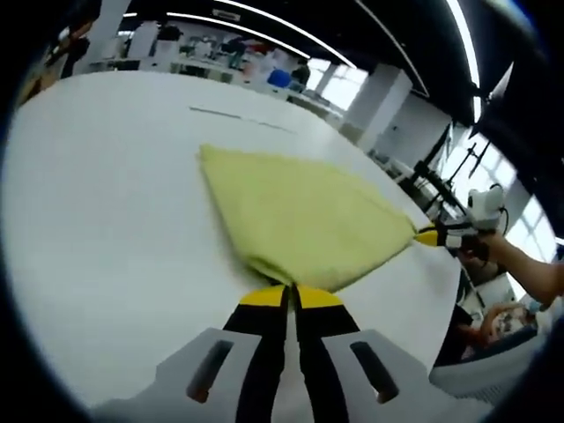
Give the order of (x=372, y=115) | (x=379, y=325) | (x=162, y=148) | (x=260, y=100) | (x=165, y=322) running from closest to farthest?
(x=165, y=322), (x=379, y=325), (x=162, y=148), (x=260, y=100), (x=372, y=115)

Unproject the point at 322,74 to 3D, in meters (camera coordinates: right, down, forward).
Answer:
(1.079, -4.350, 4.978)

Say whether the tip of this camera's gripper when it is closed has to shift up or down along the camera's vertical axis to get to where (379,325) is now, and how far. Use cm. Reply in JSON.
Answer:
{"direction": "down", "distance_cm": 6.3}

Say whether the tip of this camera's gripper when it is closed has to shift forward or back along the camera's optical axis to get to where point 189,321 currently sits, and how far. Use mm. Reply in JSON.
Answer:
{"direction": "back", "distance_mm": 40}

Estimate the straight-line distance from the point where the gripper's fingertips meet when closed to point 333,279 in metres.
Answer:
0.049

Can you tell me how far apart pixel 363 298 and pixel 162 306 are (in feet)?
0.555

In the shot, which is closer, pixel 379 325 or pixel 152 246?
pixel 152 246

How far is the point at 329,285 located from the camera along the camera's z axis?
0.144 metres

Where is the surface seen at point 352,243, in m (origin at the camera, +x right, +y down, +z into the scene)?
(0.072, 0.042, 0.204)

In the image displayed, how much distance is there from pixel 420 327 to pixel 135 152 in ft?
1.333

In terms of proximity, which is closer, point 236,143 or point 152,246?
point 152,246

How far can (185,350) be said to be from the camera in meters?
0.044

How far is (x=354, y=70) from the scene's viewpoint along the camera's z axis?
417.3cm

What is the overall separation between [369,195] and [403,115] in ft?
16.654

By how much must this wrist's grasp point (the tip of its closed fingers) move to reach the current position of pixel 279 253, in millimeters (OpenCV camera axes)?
(-5, -14, 18)

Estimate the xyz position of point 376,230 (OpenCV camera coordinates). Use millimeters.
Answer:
(129, 35, 257)

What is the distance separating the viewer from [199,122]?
28.6 cm

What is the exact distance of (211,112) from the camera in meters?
0.351

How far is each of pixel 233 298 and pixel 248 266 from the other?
3.0 centimetres

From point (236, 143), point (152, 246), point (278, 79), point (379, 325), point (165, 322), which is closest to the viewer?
point (165, 322)

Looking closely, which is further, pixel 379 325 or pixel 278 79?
pixel 278 79

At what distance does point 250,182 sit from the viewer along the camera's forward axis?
206mm

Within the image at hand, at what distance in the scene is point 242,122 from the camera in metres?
0.380

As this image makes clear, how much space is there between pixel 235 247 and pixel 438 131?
5065 mm

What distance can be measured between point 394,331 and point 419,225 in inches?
15.57

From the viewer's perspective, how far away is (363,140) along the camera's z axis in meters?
3.801

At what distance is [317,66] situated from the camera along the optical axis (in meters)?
5.055
